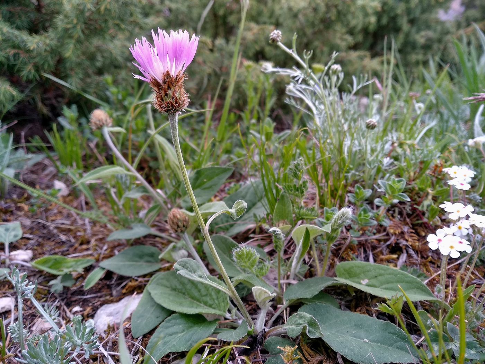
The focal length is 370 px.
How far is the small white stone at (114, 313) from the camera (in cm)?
20.7
